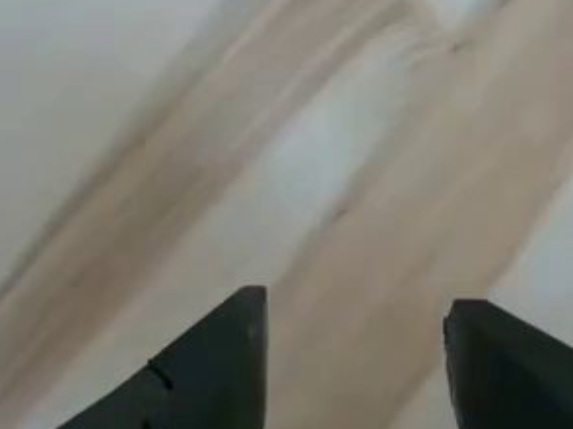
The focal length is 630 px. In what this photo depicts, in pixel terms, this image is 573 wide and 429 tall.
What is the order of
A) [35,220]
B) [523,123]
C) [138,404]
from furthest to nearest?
[523,123], [35,220], [138,404]

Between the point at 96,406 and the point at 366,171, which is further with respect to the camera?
the point at 366,171

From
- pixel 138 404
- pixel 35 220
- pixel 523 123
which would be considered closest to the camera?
pixel 138 404

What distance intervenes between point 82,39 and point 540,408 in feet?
0.33

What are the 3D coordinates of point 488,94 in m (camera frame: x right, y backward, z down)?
(0.045, -0.139, -0.027)

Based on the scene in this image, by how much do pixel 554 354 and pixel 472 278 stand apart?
6.2 cm

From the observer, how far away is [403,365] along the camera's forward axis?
14.0 cm

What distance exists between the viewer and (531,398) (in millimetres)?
74

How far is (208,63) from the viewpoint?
12.5cm

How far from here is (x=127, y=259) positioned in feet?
0.41

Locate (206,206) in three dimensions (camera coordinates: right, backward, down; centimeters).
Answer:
(-1.6, -12.7, -0.2)

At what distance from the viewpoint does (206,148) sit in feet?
0.41

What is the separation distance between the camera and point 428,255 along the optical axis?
5.47 inches

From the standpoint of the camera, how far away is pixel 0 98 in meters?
0.12

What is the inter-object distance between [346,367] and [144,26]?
8.2cm

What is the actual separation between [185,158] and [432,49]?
2.28 inches

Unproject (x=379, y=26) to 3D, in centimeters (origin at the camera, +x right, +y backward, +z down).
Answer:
(2.0, -13.2, -4.0)

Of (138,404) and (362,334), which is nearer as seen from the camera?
(138,404)

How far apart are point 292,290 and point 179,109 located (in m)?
0.04

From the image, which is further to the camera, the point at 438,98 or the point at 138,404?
the point at 438,98

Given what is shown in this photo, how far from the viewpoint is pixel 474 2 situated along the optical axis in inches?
5.37

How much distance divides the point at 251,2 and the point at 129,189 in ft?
0.15

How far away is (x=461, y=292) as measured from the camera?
0.14 meters
